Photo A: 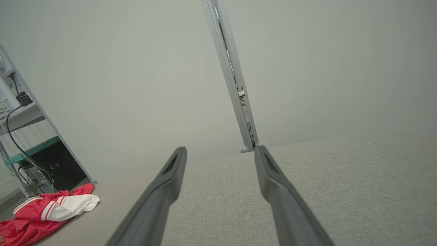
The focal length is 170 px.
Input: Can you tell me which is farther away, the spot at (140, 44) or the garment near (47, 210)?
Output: The spot at (140, 44)
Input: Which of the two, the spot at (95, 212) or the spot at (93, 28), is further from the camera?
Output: The spot at (93, 28)
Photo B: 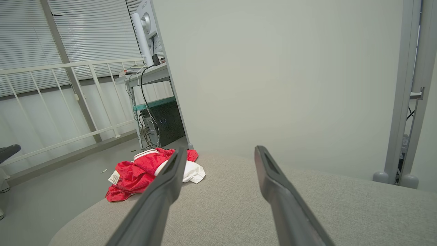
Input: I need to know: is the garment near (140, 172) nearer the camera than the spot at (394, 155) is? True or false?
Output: True
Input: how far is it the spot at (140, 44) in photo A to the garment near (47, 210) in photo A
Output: 61.4 centimetres
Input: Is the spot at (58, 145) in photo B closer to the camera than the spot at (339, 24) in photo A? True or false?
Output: False
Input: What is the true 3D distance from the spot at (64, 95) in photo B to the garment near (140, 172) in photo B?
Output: 248.1 centimetres
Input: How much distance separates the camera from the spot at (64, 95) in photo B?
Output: 206.9 centimetres
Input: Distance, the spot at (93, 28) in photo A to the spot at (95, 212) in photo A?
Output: 70.0 centimetres
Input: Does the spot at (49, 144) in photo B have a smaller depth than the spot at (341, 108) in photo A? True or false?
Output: False
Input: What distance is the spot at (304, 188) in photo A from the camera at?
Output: 28.7 centimetres
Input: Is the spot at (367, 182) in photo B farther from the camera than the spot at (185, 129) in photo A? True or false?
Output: False
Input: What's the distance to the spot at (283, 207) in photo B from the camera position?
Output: 6.9 centimetres
